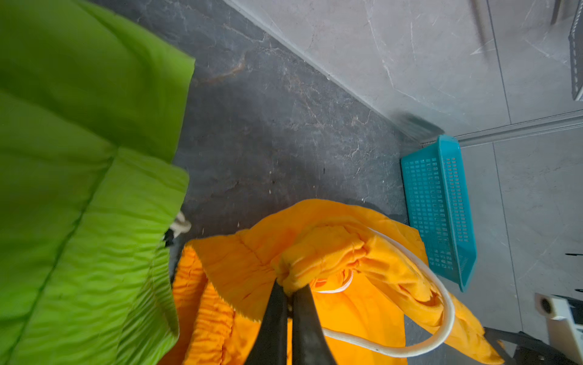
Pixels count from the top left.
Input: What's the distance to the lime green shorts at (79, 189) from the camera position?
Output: 103 millimeters
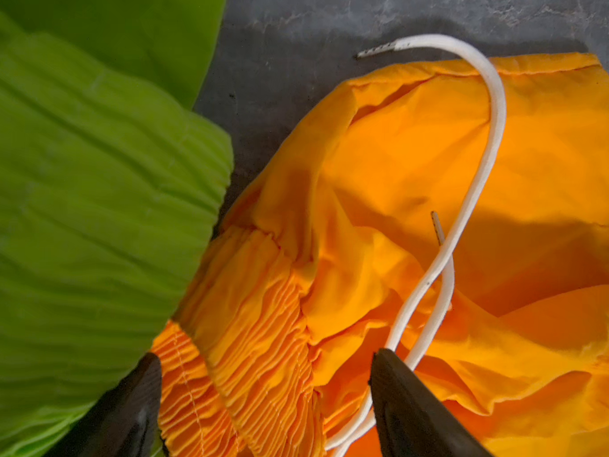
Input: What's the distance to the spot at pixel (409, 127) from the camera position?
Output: 152 millimeters
